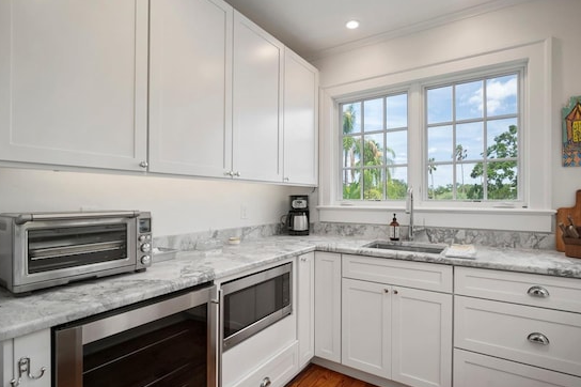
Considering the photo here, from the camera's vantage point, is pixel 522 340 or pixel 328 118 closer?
pixel 522 340

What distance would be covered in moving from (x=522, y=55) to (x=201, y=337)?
266 cm

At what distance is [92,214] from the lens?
1.26 meters

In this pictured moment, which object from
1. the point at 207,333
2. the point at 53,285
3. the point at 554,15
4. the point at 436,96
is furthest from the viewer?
the point at 436,96

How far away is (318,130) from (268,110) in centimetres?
81

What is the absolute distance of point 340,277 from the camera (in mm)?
2142

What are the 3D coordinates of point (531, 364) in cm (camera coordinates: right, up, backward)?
(126, -89, -151)

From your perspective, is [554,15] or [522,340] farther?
[554,15]

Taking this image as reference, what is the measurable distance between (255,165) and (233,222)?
1.89 feet

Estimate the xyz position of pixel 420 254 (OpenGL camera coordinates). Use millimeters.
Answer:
(807, -381, -1844)

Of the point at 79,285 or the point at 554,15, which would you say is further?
the point at 554,15

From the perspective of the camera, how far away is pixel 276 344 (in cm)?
189

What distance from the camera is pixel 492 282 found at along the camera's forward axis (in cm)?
161

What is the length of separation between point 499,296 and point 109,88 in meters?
2.18

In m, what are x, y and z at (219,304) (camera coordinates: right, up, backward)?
(-0.34, -0.53, -1.49)

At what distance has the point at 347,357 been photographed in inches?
82.7

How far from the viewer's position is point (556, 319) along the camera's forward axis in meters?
1.45

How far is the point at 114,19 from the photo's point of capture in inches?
55.1

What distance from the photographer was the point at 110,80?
54.8 inches

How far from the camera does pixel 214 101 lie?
6.04 feet

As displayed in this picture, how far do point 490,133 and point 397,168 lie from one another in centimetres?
75

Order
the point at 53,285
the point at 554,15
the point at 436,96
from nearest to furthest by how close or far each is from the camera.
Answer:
the point at 53,285
the point at 554,15
the point at 436,96

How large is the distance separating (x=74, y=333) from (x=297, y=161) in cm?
191
